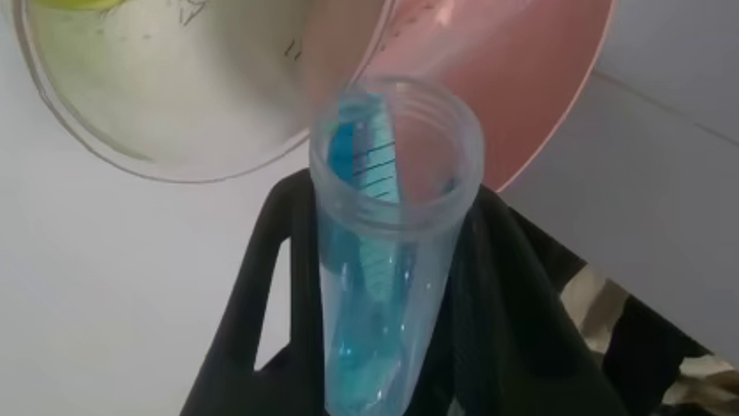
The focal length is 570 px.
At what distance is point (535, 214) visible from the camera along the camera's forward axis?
2.429ft

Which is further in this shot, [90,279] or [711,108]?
[711,108]

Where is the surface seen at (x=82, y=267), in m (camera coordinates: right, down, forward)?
(-0.128, 0.026, 0.247)

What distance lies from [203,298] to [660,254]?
446 millimetres

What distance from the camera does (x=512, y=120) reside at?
0.983ft

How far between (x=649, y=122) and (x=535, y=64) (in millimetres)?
183

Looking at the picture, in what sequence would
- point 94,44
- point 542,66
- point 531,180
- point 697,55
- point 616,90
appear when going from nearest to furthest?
point 94,44 → point 542,66 → point 697,55 → point 616,90 → point 531,180

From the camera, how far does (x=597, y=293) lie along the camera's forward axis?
3.184ft

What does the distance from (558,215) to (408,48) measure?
0.461 meters

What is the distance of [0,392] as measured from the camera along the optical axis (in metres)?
0.257

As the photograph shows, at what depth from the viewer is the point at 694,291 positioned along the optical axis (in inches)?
22.27

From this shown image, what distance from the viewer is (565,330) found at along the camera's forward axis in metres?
0.087

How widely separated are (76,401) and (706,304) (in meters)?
0.550

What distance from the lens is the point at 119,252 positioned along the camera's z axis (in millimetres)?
255

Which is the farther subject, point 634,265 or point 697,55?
point 634,265

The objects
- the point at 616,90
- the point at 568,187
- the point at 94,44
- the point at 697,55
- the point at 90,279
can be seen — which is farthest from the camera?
the point at 568,187

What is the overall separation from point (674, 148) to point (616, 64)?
7.9 cm

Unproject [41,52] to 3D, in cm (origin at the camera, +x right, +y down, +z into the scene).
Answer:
(-11.0, -5.2, 18.5)

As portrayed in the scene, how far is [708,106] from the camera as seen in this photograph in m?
0.371

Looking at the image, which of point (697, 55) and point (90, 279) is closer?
point (90, 279)

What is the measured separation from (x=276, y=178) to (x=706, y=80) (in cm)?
26.4

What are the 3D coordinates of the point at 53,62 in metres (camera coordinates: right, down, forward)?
(-0.108, -0.050, 0.190)

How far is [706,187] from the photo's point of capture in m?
0.434
